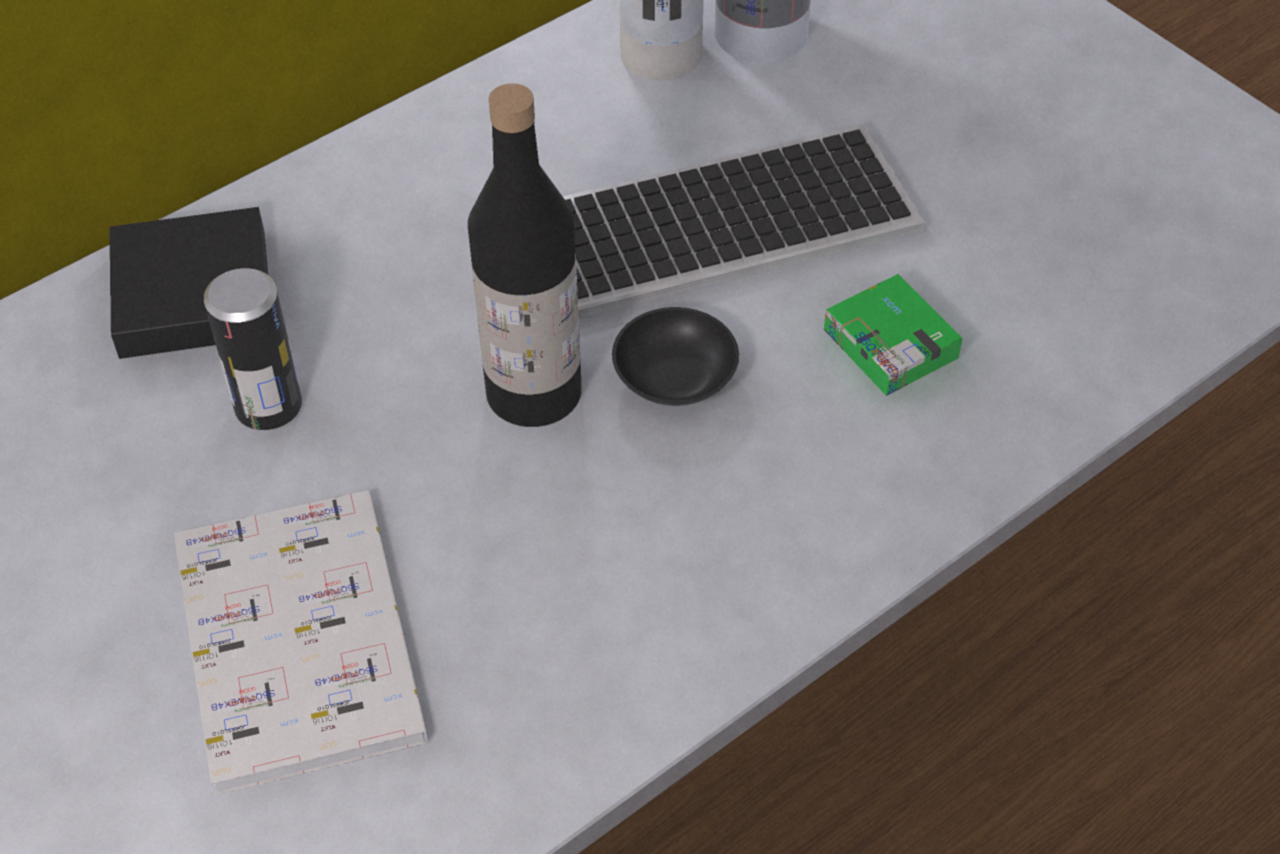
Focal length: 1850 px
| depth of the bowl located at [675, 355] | 1.5 meters |
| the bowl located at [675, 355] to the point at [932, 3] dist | 0.5 meters |
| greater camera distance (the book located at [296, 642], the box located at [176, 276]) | the box |
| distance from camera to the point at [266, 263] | 1.5 meters |
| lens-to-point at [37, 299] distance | 1.5 meters |
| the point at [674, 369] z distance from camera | 1.5 meters |
